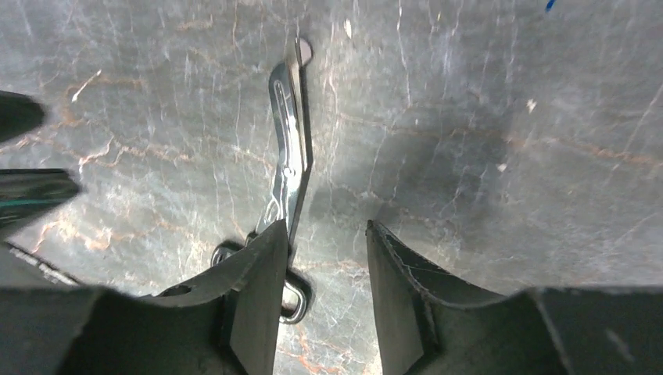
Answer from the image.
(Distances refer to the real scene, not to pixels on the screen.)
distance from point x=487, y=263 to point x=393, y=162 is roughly 59 millimeters
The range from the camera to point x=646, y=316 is 33 millimeters.
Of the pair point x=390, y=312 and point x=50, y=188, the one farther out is point x=50, y=188.
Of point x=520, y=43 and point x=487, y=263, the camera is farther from point x=487, y=263.
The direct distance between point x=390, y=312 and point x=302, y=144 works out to 87 millimeters.
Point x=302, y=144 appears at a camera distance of 154 millimeters.
